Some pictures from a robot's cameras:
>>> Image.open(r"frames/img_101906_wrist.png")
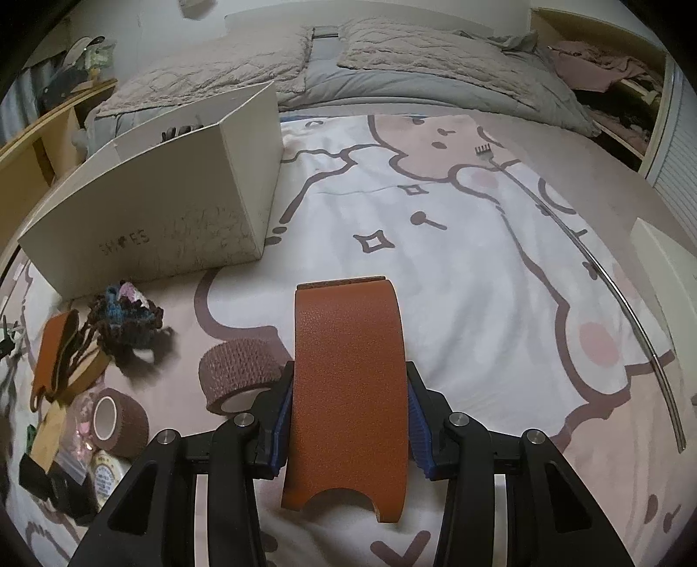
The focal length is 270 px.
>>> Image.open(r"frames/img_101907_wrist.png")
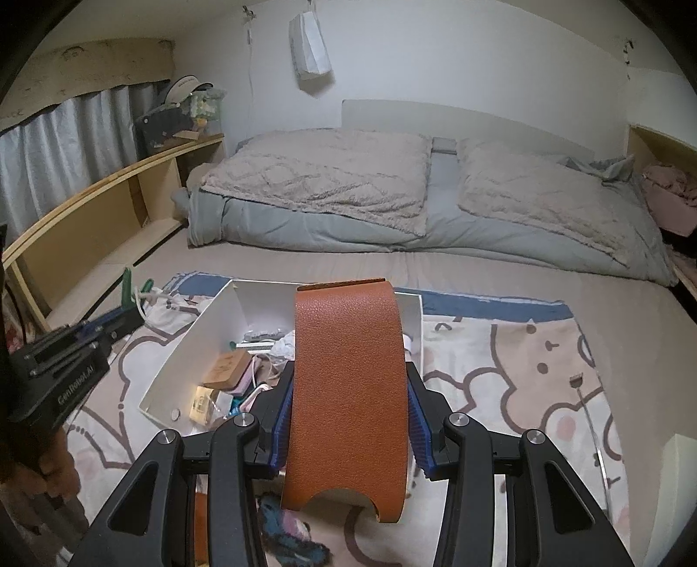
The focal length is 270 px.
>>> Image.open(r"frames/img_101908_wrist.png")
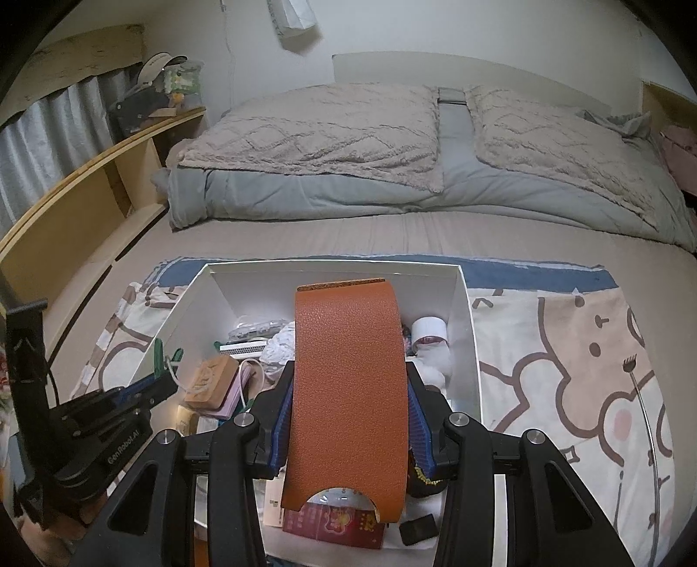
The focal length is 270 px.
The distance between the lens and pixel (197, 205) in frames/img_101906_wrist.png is 16.0 centimeters.
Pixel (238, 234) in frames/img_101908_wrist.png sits 59.5 centimeters from the camera.
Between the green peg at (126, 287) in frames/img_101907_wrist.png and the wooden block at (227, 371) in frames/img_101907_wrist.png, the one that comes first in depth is the green peg.
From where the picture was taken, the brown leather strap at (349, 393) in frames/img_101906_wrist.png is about 9.4 centimeters away.
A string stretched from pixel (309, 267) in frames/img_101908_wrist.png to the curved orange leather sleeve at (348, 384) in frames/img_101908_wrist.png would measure 21.1 centimeters.
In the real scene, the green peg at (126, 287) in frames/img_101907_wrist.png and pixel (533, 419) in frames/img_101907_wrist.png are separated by 53.1 centimeters, point to point.
